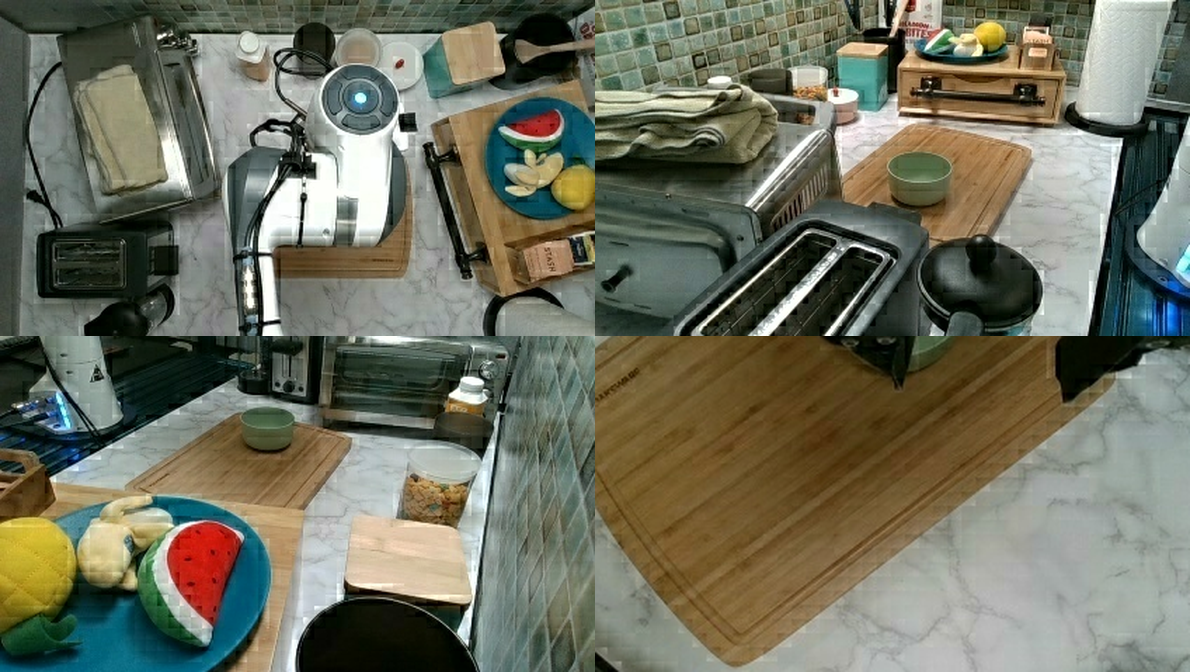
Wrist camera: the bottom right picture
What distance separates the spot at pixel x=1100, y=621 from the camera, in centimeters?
45.6 centimeters
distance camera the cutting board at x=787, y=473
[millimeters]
449 millimeters
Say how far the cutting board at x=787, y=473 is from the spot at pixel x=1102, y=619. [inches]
11.2 inches
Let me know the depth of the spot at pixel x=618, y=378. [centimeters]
45.7 centimeters
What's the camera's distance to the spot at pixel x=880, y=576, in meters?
0.455 meters
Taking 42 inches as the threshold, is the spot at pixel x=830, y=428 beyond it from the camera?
no
